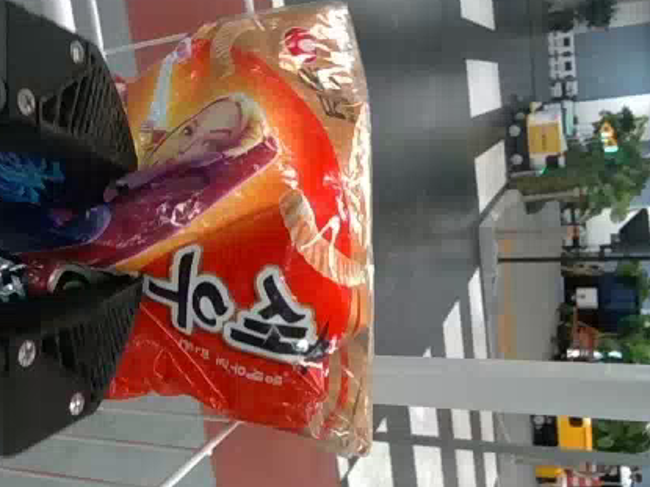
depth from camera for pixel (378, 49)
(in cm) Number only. 356.2
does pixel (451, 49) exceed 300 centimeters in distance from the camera Yes
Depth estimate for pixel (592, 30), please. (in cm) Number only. 796.2
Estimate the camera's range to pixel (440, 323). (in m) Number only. 4.528
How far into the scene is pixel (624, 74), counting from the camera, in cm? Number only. 779.4
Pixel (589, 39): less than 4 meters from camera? No
